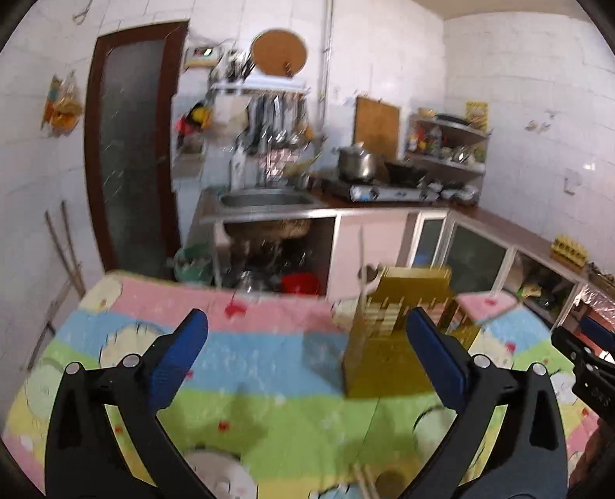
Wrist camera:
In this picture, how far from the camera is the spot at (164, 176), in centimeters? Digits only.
122.3
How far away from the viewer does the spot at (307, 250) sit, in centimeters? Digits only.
145.9
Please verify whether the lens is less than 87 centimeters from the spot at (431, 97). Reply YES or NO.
NO.
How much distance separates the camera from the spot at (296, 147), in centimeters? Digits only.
138.6
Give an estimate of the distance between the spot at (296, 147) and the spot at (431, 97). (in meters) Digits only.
1.471
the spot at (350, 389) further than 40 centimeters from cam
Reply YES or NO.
NO.
